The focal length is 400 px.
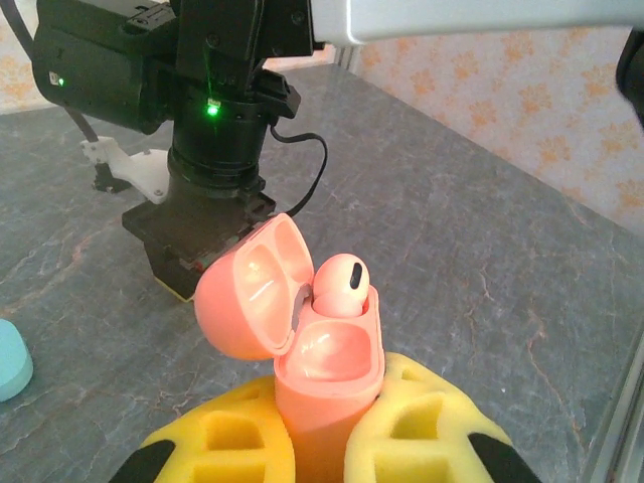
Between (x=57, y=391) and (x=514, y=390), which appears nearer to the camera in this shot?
(x=57, y=391)

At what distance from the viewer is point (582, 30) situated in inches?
23.53

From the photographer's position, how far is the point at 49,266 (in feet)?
1.15

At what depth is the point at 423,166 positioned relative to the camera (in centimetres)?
61.9

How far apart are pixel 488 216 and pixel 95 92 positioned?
49.7 cm

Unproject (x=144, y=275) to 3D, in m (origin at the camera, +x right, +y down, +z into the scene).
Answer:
(-0.160, 0.030, 0.365)

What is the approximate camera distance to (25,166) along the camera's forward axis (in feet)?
1.43

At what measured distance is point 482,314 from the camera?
1.364ft

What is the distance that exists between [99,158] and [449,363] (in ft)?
1.11

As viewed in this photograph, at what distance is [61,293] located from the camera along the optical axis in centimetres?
33.4

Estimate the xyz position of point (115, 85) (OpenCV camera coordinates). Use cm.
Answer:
(-11.0, -8.5, 21.3)

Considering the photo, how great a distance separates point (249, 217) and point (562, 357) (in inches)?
13.49

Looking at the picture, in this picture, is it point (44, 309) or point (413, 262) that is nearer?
point (44, 309)

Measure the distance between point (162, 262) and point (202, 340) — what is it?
9.0 centimetres

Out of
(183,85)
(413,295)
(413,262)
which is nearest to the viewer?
(183,85)

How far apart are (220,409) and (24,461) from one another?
0.26m

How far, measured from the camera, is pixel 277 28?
183 millimetres

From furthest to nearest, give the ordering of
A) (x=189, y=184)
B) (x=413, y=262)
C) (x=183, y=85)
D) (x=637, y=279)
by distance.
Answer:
(x=637, y=279) → (x=413, y=262) → (x=189, y=184) → (x=183, y=85)

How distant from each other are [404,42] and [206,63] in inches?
28.60

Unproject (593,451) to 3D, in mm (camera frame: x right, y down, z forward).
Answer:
(232, 175, 329)

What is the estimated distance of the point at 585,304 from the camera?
18.12 inches

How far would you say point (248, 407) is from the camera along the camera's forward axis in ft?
0.24

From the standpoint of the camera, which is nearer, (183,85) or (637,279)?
(183,85)
